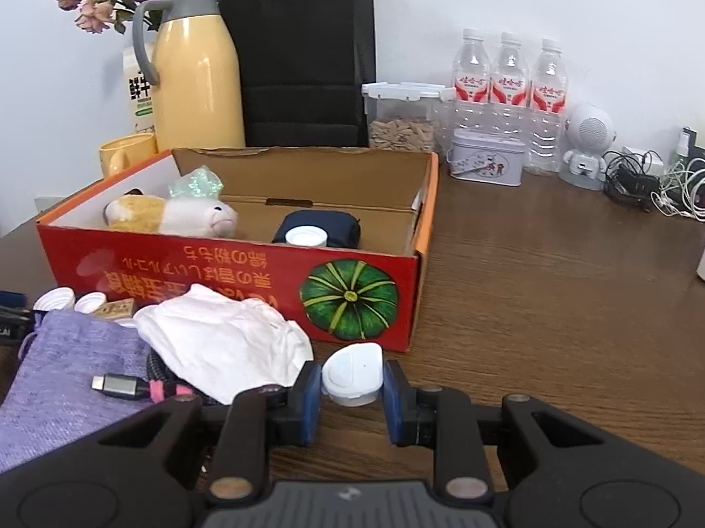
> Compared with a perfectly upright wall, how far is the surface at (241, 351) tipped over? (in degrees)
79
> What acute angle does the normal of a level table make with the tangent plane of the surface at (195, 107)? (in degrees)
1
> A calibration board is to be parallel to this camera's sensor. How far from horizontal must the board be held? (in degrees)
60
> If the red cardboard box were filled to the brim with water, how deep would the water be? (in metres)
0.07
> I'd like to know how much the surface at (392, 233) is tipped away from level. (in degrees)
2
